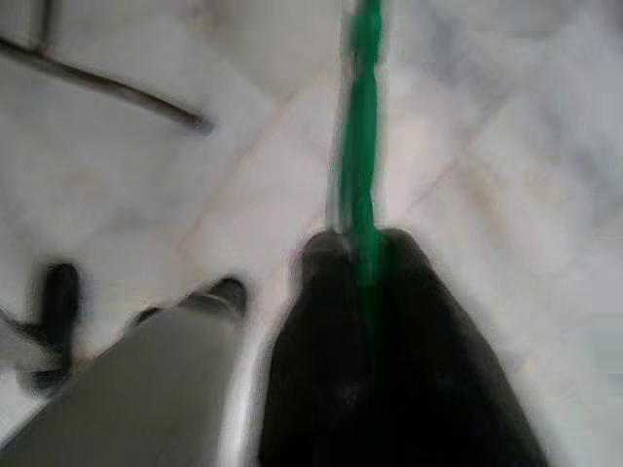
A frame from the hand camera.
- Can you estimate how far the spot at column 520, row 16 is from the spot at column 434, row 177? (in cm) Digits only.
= 39.2
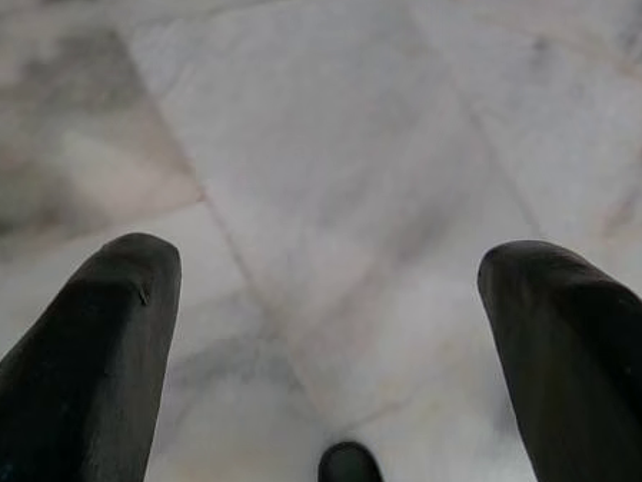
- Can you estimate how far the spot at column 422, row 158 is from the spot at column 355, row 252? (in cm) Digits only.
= 13.7
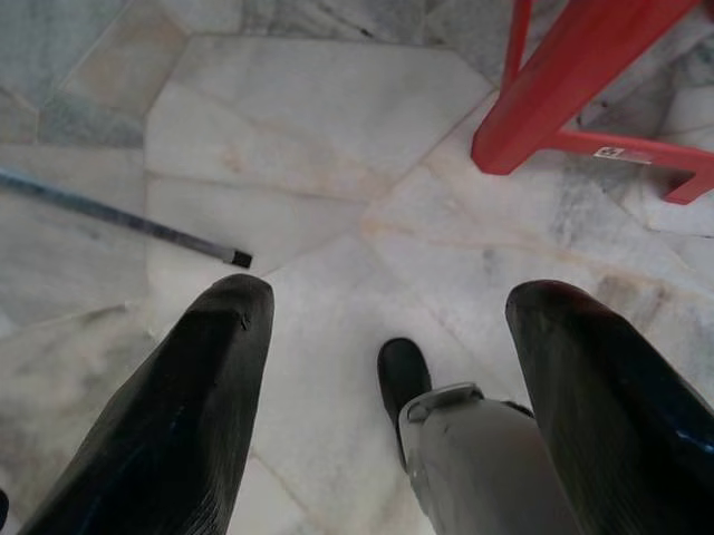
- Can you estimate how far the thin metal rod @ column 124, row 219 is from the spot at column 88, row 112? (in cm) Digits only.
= 18.9
